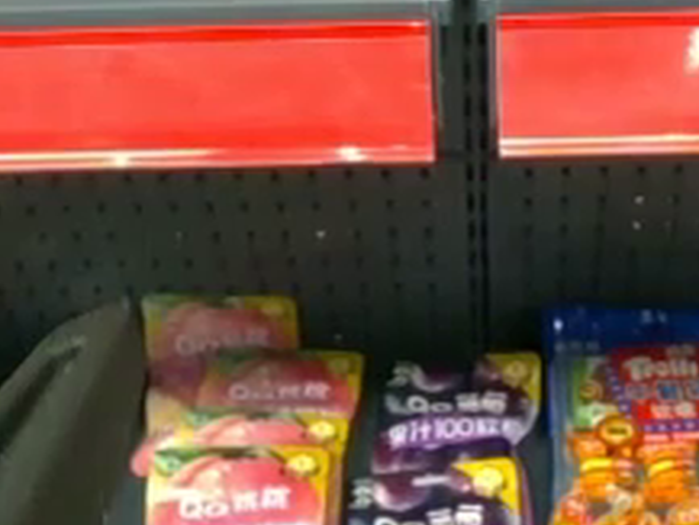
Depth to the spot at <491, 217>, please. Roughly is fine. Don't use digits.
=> seventy-two centimetres
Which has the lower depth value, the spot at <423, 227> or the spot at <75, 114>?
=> the spot at <75, 114>
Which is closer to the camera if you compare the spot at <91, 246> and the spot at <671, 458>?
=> the spot at <671, 458>
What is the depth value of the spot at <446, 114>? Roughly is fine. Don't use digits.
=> thirty-two centimetres
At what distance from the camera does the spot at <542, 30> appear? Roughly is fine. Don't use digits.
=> thirty centimetres
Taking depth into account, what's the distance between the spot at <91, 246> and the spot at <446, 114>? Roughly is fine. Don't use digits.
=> forty-nine centimetres
